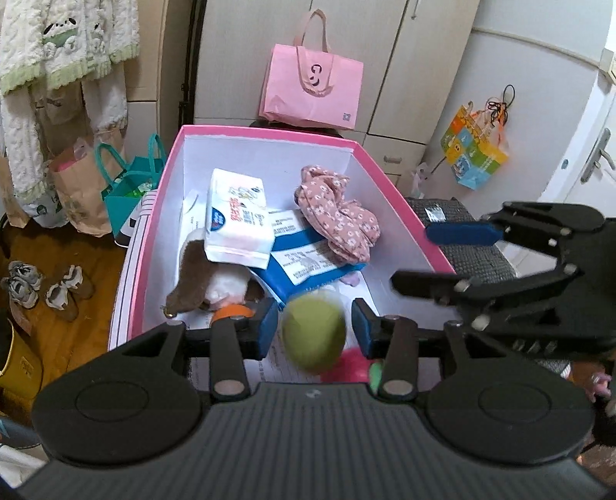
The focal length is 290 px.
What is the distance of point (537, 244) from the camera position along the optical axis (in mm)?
143

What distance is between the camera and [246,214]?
0.588ft

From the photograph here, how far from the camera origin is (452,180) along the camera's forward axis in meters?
1.115

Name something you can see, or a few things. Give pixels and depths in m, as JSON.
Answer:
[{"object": "blurry green ball", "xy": [314, 335], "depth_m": 0.132}]

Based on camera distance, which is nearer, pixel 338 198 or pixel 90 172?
pixel 338 198

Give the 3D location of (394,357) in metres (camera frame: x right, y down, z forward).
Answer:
(0.024, 0.034, 0.074)

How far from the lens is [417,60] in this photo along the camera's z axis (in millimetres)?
949

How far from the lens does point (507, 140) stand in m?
0.808

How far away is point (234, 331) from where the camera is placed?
91mm

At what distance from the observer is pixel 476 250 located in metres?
0.422

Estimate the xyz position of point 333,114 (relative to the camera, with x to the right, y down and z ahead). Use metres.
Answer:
(0.075, -0.414, 0.901)

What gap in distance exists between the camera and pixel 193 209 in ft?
1.072

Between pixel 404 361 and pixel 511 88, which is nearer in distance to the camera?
pixel 404 361

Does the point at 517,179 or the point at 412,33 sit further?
the point at 412,33

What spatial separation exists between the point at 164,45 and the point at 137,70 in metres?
0.145

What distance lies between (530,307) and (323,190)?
18.2cm

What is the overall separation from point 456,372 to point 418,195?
1303 mm

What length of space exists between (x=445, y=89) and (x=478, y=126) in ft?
1.174
